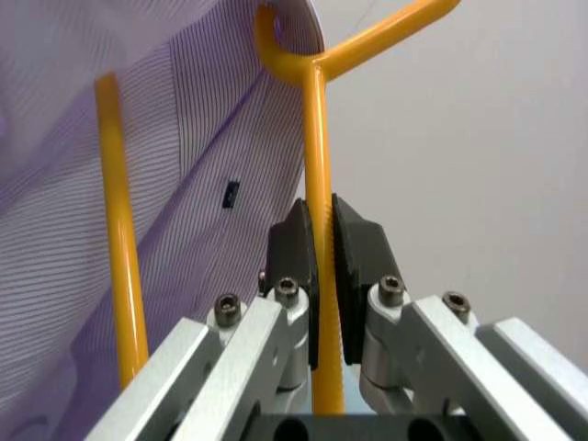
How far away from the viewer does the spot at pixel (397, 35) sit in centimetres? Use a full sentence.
The camera is separated from the spot at pixel (397, 35) by 16.0 centimetres.
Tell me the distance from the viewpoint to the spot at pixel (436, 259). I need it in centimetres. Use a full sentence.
The spot at pixel (436, 259) has a depth from the camera of 54.8 centimetres.
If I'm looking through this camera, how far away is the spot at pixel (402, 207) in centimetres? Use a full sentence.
From where the picture was taken, the spot at pixel (402, 207) is about 56.4 centimetres away.
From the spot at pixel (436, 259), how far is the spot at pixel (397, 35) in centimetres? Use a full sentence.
From the spot at pixel (436, 259) to the spot at pixel (397, 35) it is 46.0 centimetres.
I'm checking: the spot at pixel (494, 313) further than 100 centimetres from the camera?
no
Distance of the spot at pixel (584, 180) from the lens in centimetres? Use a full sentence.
The distance from the camera to the spot at pixel (584, 180) is 52.5 centimetres.
